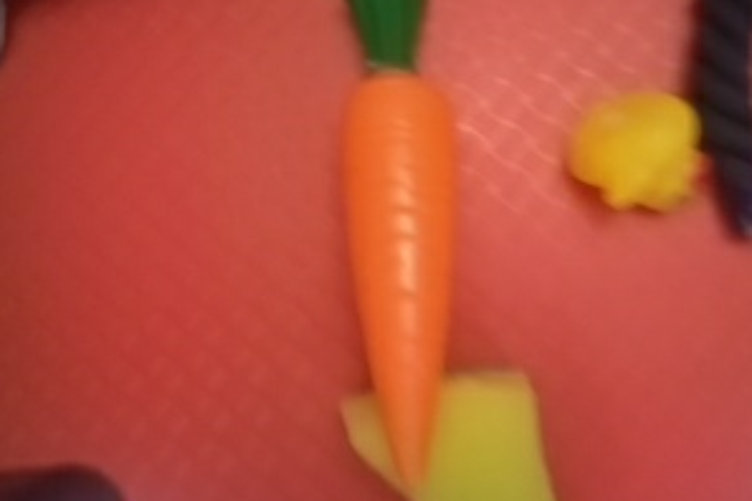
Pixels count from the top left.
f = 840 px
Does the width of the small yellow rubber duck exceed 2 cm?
Yes.
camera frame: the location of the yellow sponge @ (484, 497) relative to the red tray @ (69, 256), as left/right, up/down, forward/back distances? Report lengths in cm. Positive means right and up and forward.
11.2, -5.2, -3.3
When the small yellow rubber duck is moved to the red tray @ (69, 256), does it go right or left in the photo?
left
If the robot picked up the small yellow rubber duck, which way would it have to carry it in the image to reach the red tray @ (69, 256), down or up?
down
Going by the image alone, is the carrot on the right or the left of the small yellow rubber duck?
left
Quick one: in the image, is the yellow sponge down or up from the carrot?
down
